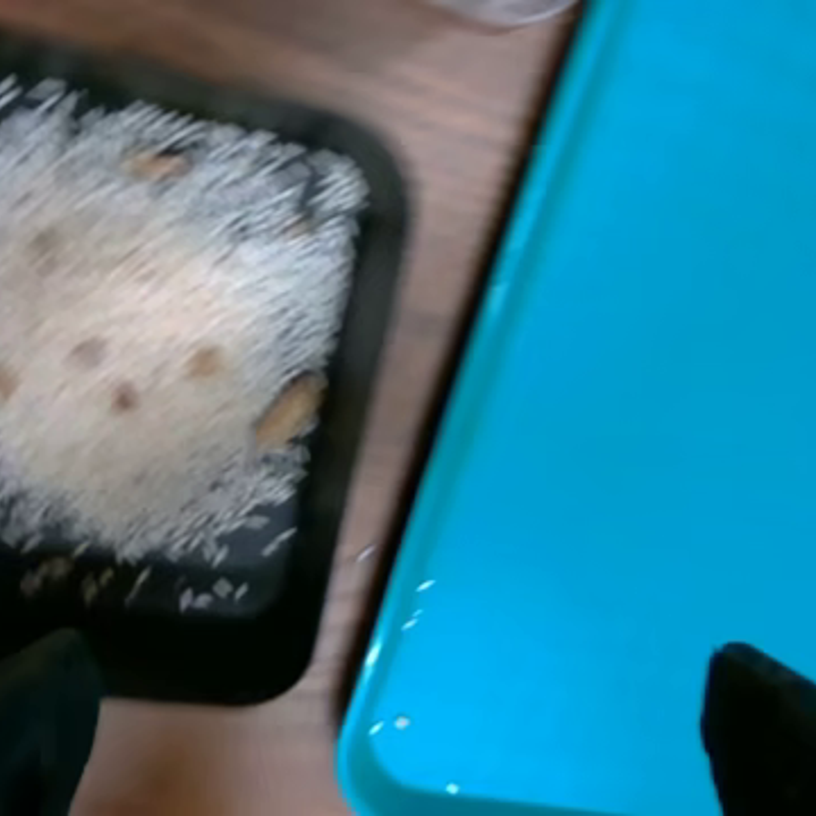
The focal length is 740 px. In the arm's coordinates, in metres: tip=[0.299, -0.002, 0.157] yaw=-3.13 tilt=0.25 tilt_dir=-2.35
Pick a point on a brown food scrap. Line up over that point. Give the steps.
Brown food scrap: at (289, 418)
Where the gripper would land: (316, 377)
Gap right in the picture: about -0.010 m
Gap up in the picture: about -0.014 m
Picture right, in the arm's axes = (cos(yaw), sin(yaw)) = (cos(-3.13), sin(-3.13)) = (-1.000, -0.012)
Picture up, in the arm's axes = (-sin(yaw), cos(yaw)) = (0.012, -1.000)
Move = gap right * picture right + gap up * picture up = -0.010 * (-1.000, -0.012) + (-0.014) * (0.012, -1.000) = (0.010, 0.014) m
Goal = tip + move = (0.299, -0.002) + (0.010, 0.014) = (0.309, 0.012) m
Length of the move = sqrt(0.010^2 + 0.014^2) = 0.017 m
Already lined up (within 0.02 m)? 0.017 < 0.02, so yes
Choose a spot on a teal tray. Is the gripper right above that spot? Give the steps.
Teal tray: at (780, 452)
Where the gripper would land: (316, 377)
Gap right in the picture: about 0.182 m
Gap up in the picture: about -0.036 m
Picture right, in the arm's axes = (cos(yaw), sin(yaw)) = (cos(-3.13), sin(-3.13)) = (-1.000, -0.012)
Picture up, in the arm's axes = (-sin(yaw), cos(yaw)) = (0.012, -1.000)
Move = gap right * picture right + gap up * picture up = 0.182 * (-1.000, -0.012) + (-0.036) * (0.012, -1.000) = (-0.182, 0.034) m
Goal = tip + move = (0.299, -0.002) + (-0.182, 0.034) = (0.117, 0.032) m
Length of the move = sqrt((-0.182)^2 + 0.034^2) = 0.185 m
Lined up (within 0.02 m)? 0.185 >= 0.02, so no
